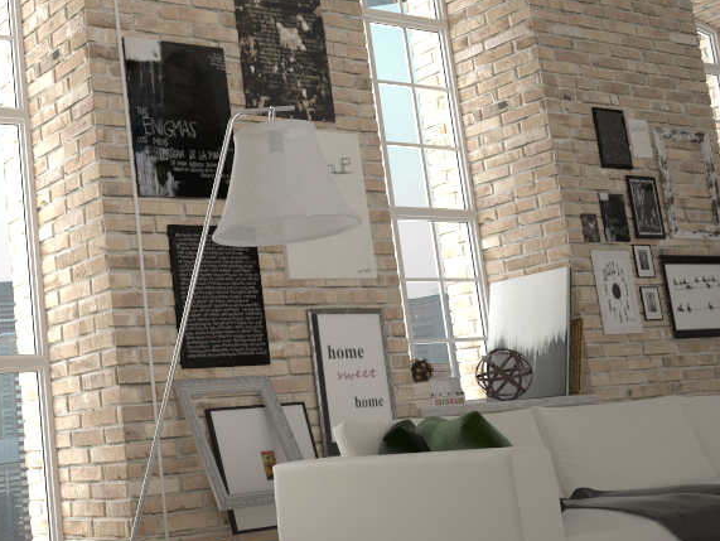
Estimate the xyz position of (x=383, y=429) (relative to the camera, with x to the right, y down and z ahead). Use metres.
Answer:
(0.08, 0.57, 4.15)

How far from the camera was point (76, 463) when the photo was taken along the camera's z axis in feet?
17.0

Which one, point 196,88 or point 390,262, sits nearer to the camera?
point 196,88

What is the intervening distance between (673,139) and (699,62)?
29.8 inches

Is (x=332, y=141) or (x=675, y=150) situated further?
(x=675, y=150)

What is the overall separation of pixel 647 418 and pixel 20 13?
354 centimetres

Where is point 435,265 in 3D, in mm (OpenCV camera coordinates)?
(459, -33, 7412)

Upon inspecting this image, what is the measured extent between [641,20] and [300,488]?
5272 mm

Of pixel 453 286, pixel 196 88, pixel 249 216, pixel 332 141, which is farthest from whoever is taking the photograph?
pixel 453 286

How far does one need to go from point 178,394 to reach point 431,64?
3561mm

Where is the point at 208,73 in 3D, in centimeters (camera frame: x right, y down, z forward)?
(-73, -97, 553)

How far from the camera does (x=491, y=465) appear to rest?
3.36 metres

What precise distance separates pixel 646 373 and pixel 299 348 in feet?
8.84

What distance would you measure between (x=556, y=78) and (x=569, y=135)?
1.19ft

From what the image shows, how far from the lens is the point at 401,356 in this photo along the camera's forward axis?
608 cm

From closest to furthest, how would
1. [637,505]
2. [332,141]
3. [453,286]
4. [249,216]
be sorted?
[249,216] → [637,505] → [332,141] → [453,286]

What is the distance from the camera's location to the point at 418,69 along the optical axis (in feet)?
25.1

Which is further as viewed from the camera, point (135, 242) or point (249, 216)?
point (135, 242)

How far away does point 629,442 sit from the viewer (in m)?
4.92

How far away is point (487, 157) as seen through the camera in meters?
7.63

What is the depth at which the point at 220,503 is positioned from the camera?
4815 mm

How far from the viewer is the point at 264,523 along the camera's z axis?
16.8 feet

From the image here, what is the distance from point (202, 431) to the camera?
501 cm
